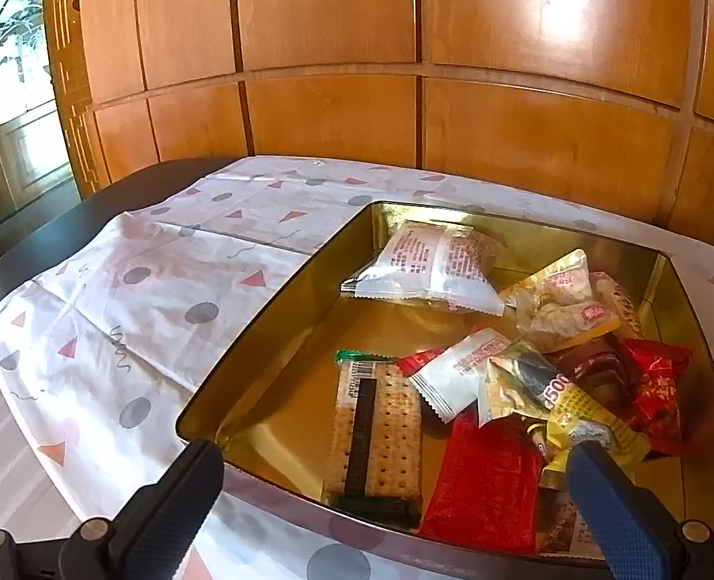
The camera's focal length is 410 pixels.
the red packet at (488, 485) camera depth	6.9 inches
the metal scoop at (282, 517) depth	not in frame
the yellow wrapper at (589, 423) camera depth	6.6 inches
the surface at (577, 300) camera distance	10.4 inches
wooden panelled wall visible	yes
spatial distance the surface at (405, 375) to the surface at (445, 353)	1.1 inches
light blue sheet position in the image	not in view
